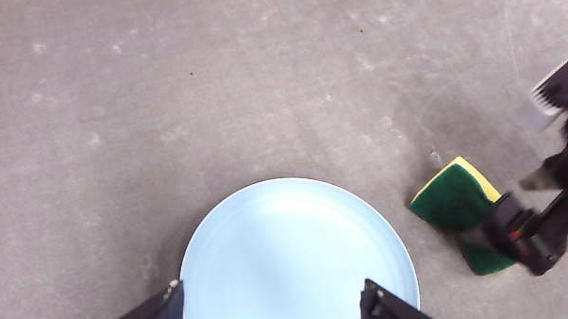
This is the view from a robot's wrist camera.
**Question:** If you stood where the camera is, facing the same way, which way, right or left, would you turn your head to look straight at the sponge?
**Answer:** Right.

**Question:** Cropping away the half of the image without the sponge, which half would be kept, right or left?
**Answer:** Right.

